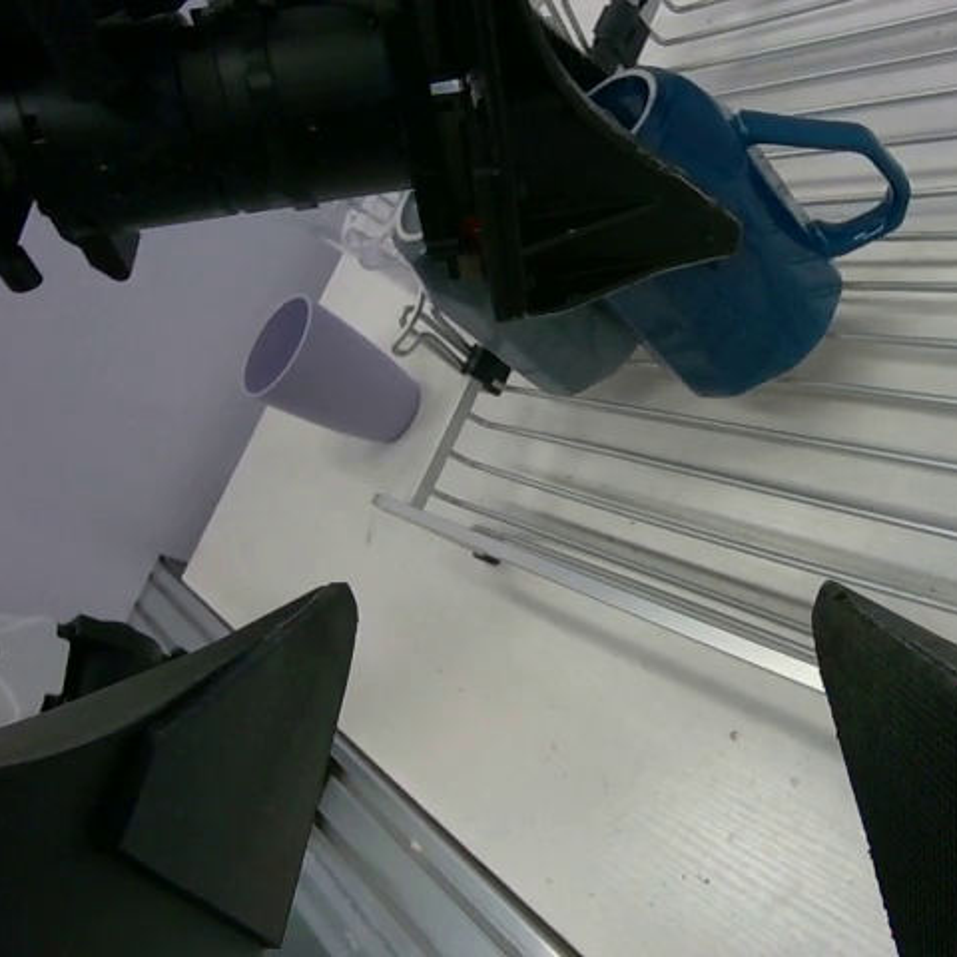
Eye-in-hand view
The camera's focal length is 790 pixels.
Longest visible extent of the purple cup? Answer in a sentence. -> I'd put the purple cup at 4.8 inches.
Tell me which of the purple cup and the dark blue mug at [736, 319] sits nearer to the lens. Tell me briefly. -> The dark blue mug, by the look of it.
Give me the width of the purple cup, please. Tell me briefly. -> Best guess: 2.6 inches.
